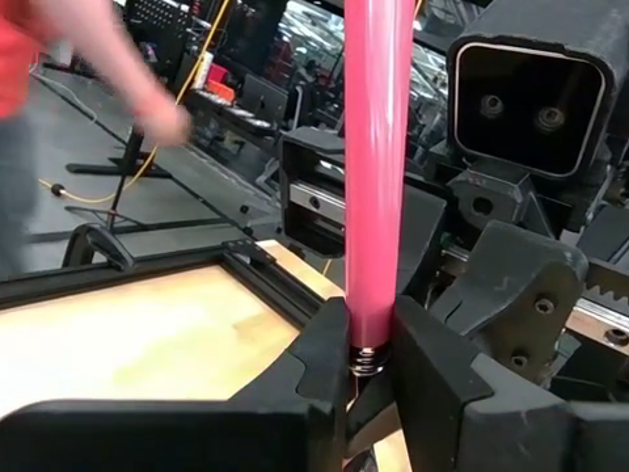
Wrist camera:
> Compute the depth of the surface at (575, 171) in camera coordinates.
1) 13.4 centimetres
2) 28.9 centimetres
1) 13.4 centimetres
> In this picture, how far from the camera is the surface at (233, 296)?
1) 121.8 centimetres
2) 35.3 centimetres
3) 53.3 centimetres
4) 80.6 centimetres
3) 53.3 centimetres
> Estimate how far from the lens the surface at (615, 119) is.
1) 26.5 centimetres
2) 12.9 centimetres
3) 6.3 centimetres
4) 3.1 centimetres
2) 12.9 centimetres
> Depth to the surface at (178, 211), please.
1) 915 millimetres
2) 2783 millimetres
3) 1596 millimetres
2) 2783 millimetres
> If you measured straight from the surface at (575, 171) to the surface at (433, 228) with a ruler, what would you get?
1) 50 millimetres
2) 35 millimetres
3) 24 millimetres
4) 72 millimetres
1) 50 millimetres
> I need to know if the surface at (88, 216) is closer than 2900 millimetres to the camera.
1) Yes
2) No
1) Yes
